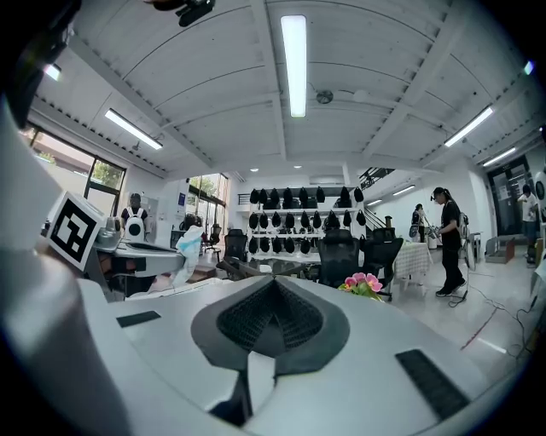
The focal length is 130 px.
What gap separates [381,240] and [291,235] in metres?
1.258

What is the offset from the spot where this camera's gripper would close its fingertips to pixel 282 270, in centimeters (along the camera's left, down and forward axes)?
(-10.3, 56.1, 123.1)

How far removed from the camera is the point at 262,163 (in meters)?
2.996

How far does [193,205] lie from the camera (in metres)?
4.920

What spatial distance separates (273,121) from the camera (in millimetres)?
1922

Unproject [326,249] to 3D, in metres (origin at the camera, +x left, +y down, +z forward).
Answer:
(-0.626, 0.420, 1.457)

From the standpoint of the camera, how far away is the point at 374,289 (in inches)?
9.12

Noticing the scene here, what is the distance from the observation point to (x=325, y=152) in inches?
106.60

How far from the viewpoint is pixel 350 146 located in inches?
95.83

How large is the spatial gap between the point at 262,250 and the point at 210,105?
2.448 m

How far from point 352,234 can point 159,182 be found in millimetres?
5464

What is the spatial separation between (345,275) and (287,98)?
244.1 cm

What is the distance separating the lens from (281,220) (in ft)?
6.961

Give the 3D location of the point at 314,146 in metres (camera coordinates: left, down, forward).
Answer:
(-0.878, -1.485, 2.557)

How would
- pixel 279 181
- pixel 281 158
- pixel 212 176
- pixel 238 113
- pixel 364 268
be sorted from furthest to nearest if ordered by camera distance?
pixel 279 181 > pixel 212 176 > pixel 281 158 > pixel 238 113 > pixel 364 268

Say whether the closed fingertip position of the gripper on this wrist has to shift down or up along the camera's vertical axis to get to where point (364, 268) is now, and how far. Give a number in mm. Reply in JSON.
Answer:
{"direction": "down", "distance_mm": 623}

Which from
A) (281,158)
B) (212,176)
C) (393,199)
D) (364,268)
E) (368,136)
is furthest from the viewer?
(212,176)

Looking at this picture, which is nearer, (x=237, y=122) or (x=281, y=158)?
(x=237, y=122)

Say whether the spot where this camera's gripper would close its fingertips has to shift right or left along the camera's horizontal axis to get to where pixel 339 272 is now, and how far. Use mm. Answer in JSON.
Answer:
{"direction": "right", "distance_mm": 770}

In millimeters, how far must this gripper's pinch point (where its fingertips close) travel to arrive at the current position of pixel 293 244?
1967

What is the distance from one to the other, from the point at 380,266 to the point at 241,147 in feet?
10.187

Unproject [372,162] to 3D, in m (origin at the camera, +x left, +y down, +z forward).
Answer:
(-2.347, -1.241, 2.526)

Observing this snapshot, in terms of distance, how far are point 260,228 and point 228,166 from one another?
1972mm

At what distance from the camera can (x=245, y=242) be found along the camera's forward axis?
2.649m

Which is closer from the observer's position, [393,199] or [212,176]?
[393,199]

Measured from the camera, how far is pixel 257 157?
9.862 ft

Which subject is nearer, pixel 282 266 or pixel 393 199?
pixel 282 266
